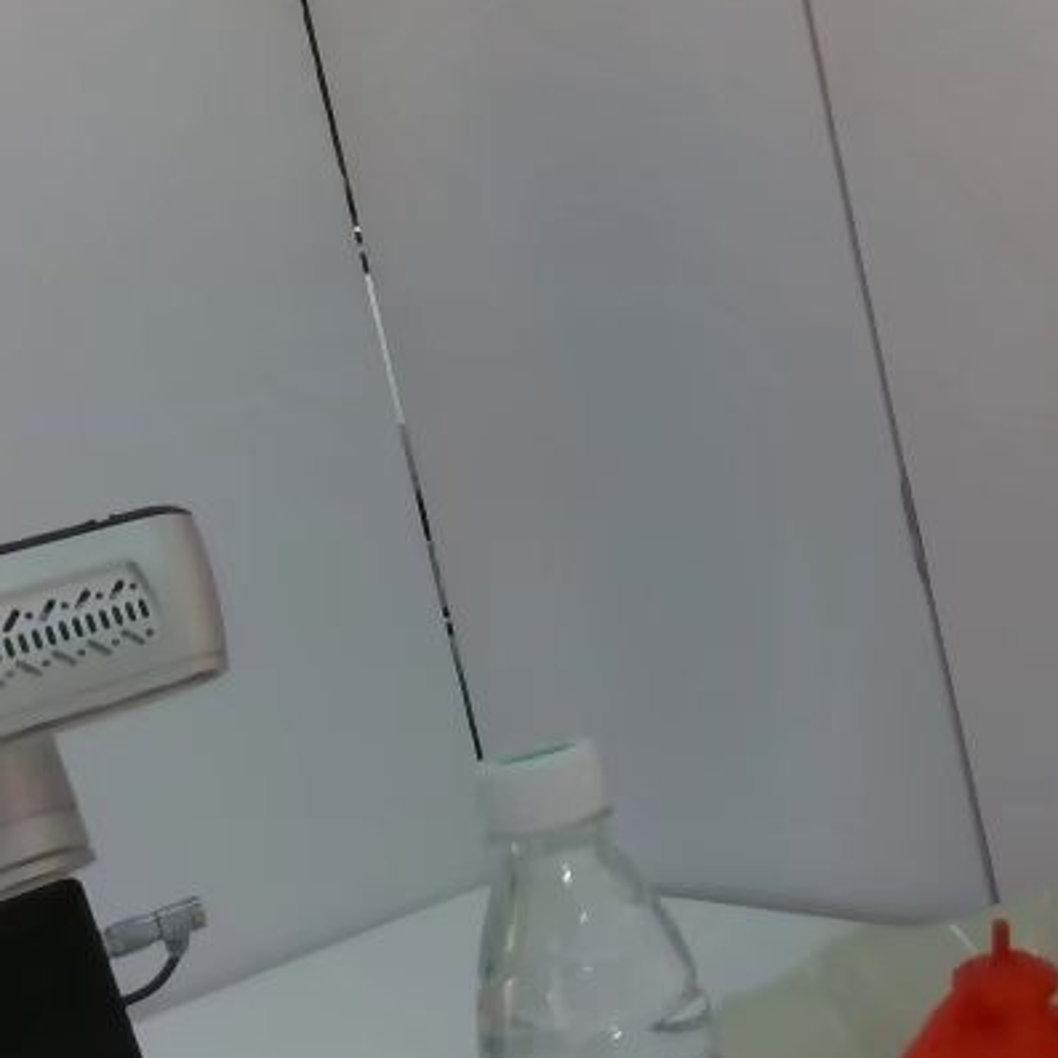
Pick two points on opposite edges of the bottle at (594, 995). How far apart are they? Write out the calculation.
Real size ~ 5.4 cm
Edge pixels: (480, 1020), (693, 974)
Size in pixels = sqrt((693 - 480)**2 + (1020 - 974)**2) = 218 px
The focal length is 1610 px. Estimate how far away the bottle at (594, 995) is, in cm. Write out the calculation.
Distance = focal length * real size / size in pixels = 1610 * 5.4 / 218 = 39.9 cm
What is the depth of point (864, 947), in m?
0.589
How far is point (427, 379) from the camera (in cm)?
100.2
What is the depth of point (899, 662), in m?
0.743
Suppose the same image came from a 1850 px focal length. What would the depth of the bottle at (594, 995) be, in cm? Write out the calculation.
Distance = focal length * real size / size in pixels = 1850 * 5.4 / 218 = 45.8 cm
